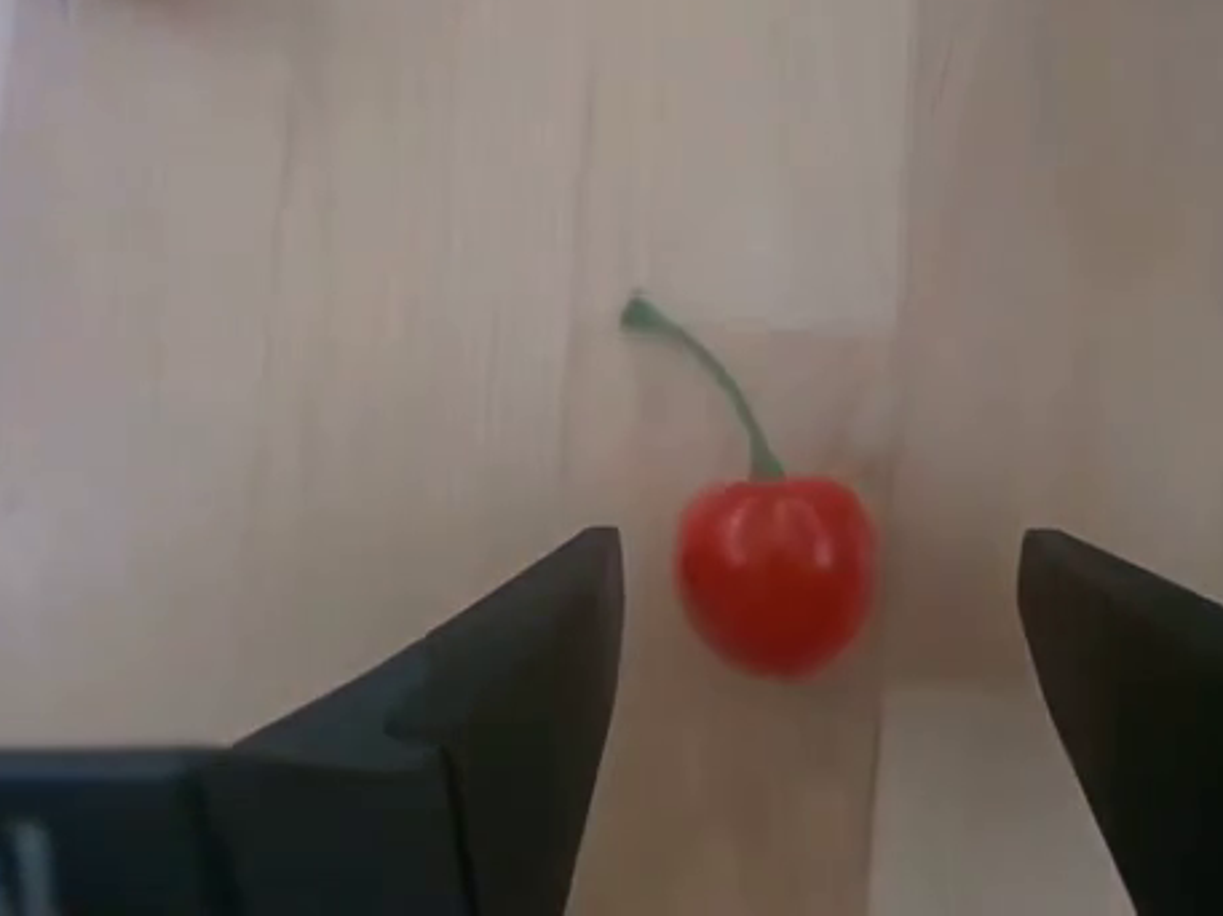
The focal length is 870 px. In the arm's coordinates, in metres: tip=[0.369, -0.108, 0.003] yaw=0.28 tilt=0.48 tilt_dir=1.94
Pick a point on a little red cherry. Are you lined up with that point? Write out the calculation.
Little red cherry: pixel (780, 574)
Where the gripper would land: (807, 578)
Error right in the image ≈ -0.003 m
Error up in the image ≈ 0.001 m
Image right, in the arm's axes = (cos(yaw), sin(yaw)) = (cos(0.28), sin(0.28)) = (0.961, 0.276)
Image up, in the arm's axes = (-sin(yaw), cos(yaw)) = (-0.276, 0.961)
Move = error right * image right + error up * image up = -0.003 * (0.961, 0.276) + 0.001 * (-0.276, 0.961) = (-0.003, 0.000) m
Goal = tip + move = (0.369, -0.108) + (-0.003, 0.000) = (0.366, -0.108) m
Length of the move = sqrt((-0.003)^2 + 0.000^2) = 0.003 m
Lined up (within 0.02 m)? 0.003 < 0.02, so yes
